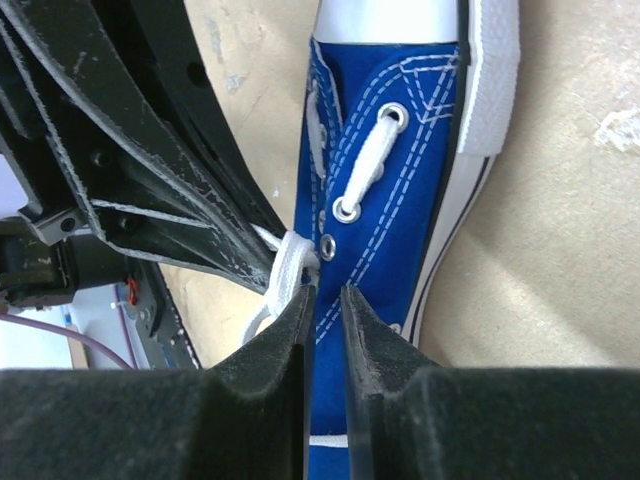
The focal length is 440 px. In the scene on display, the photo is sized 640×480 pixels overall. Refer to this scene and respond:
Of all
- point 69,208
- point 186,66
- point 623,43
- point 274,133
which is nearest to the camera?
point 623,43

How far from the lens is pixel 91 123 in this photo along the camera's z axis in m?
0.150

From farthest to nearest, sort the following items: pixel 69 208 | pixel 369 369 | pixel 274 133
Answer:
pixel 274 133 > pixel 69 208 > pixel 369 369

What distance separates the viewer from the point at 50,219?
0.168 metres

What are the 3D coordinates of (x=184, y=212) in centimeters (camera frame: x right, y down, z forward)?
(-4.8, -1.0, 15.6)

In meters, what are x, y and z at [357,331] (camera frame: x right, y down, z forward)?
(0.009, 0.021, 0.099)

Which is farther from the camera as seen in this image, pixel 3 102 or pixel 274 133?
pixel 274 133

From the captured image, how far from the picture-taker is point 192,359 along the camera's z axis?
1.395ft

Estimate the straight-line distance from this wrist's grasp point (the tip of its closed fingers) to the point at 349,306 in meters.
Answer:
0.030

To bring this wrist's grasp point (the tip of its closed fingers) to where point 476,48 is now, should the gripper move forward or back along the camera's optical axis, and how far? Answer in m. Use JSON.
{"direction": "back", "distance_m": 0.023}

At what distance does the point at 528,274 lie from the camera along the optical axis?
0.151 m

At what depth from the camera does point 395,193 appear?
140mm

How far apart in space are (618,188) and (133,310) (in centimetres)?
52.9

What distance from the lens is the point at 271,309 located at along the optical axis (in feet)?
0.470

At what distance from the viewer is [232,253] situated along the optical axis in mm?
156

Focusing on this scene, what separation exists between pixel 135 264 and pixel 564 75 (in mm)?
471

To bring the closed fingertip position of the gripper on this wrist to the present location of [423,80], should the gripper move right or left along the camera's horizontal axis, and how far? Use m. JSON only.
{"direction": "right", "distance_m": 0.028}

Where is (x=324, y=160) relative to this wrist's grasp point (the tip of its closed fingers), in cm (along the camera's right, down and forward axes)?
(-0.1, -4.8, 2.0)

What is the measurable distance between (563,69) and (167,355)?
18.06 inches

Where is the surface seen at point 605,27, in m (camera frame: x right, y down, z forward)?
(0.083, -0.062, 0.123)

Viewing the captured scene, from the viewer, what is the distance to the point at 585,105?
130mm

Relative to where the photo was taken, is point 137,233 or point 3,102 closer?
point 3,102

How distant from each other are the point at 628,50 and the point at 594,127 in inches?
0.86

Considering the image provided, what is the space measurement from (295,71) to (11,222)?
35.1 cm

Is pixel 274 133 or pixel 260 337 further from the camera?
pixel 274 133

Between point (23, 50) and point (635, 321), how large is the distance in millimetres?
196

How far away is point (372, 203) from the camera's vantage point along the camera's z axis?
0.467 ft
